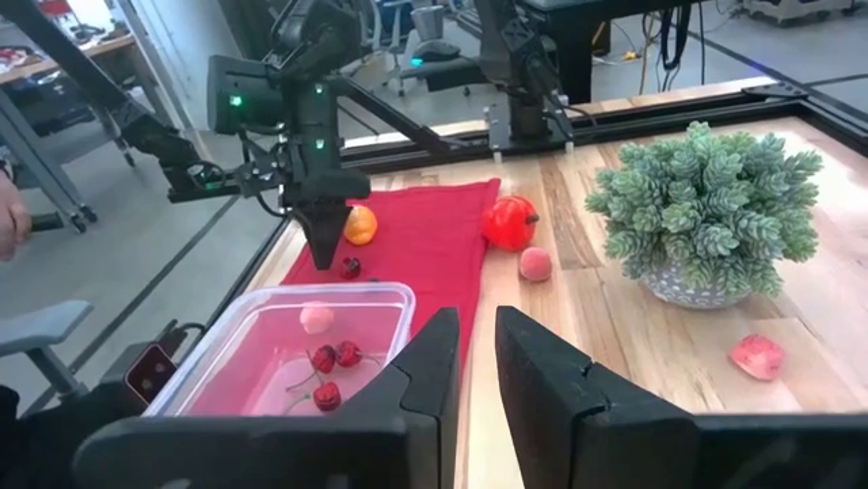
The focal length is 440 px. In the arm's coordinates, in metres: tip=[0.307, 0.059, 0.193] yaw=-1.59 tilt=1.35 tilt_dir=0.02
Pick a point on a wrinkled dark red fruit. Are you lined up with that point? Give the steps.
Wrinkled dark red fruit: pixel (327, 394)
Going straight down, the gripper lands: below the picture
Error right in the picture ≈ -0.127 m
Error up in the picture ≈ 0.143 m
Picture right, in the arm's axes = (cos(yaw), sin(yaw)) = (cos(-1.59), sin(-1.59)) = (-0.019, -1.000)
Picture up, in the arm's axes = (-sin(yaw), cos(yaw)) = (1.000, -0.019)
Move = error right × picture right + error up × picture up = -0.127 × (-0.019, -1.000) + 0.143 × (1.000, -0.019) = (0.145, 0.124) m
New position = tip + move = (0.307, 0.059) + (0.145, 0.124) = (0.452, 0.183) m
Length of the move = √(0.145² + 0.124²) = 0.191 m
Lined up (within 0.02 m)? 0.191 ≥ 0.02, so no
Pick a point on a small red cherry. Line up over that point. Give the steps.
Small red cherry: pixel (350, 265)
Going straight down, the gripper lands: below the picture
Error right in the picture ≈ -0.138 m
Error up in the picture ≈ 0.317 m
Picture right, in the arm's axes = (cos(yaw), sin(yaw)) = (cos(-1.59), sin(-1.59)) = (-0.019, -1.000)
Picture up, in the arm's axes = (-sin(yaw), cos(yaw)) = (1.000, -0.019)
Move = error right × picture right + error up × picture up = -0.138 × (-0.019, -1.000) + 0.317 × (1.000, -0.019) = (0.320, 0.132) m
New position = tip + move = (0.307, 0.059) + (0.320, 0.132) = (0.627, 0.191) m
Length of the move = √(0.320² + 0.132²) = 0.346 m
Lined up to begin with (within 0.02 m)? 0.346 ≥ 0.02, so no
